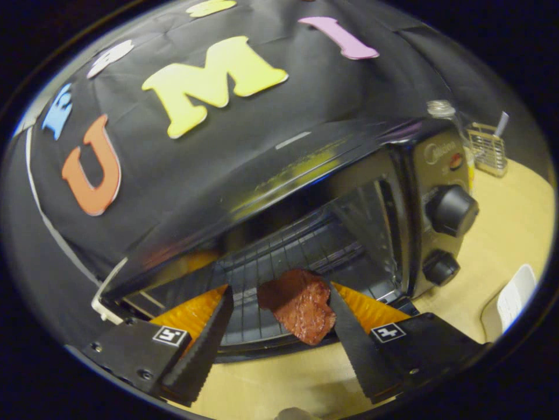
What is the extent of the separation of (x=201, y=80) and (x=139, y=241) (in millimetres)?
579

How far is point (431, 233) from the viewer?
0.105 m

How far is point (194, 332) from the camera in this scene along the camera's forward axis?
0.074 metres

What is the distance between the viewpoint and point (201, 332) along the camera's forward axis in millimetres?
76

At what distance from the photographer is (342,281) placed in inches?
8.33

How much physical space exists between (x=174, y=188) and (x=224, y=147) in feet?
0.597

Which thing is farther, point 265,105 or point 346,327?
point 265,105

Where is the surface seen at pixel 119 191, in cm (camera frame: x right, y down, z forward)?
(-48.8, -7.0, 41.0)

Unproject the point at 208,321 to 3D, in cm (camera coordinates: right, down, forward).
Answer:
(-4.3, 7.7, 8.8)

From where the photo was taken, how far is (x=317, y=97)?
401 mm

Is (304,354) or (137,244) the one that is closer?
(304,354)

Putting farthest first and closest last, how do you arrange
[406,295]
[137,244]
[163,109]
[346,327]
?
[137,244] → [163,109] → [406,295] → [346,327]

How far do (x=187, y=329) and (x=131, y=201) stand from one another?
0.535 meters

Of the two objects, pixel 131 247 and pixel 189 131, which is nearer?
pixel 189 131

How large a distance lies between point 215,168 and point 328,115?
0.331m

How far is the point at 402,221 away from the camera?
4.31 inches

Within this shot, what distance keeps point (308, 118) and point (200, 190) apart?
351 mm

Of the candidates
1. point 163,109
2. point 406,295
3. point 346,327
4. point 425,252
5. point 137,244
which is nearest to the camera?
point 346,327

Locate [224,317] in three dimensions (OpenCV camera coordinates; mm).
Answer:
(-40, 88, 111)

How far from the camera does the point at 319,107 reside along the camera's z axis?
1.350ft

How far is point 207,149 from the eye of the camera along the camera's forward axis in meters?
0.421

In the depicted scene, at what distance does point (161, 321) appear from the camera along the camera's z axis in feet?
0.251

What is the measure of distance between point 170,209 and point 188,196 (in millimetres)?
71
